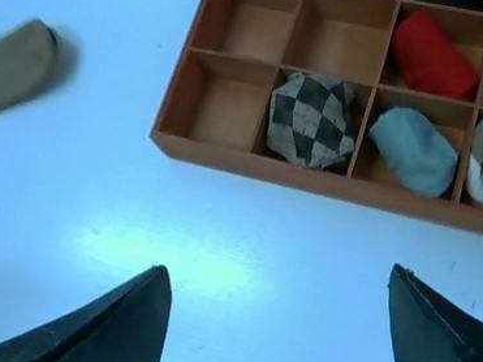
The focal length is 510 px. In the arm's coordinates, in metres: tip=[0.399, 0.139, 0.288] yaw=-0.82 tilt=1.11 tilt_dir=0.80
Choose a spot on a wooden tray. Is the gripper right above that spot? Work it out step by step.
Wooden tray: at (261, 30)
Spot straight below the gripper: (329, 319)
Error right in the picture: about -0.064 m
Error up in the picture: about 0.276 m
Picture right, in the arm's axes = (cos(yaw), sin(yaw)) = (cos(-0.82), sin(-0.82)) = (0.682, -0.731)
Picture up, in the arm's axes = (-sin(yaw), cos(yaw)) = (0.731, 0.682)
Move = error right * picture right + error up * picture up = -0.064 * (0.682, -0.731) + 0.276 * (0.731, 0.682) = (0.158, 0.235) m
Target = tip + move = (0.399, 0.139) + (0.158, 0.235) = (0.557, 0.374) m
Length of the move = sqrt(0.158^2 + 0.235^2) = 0.283 m
Lined up (within 0.02 m)? 0.283 >= 0.02, so no
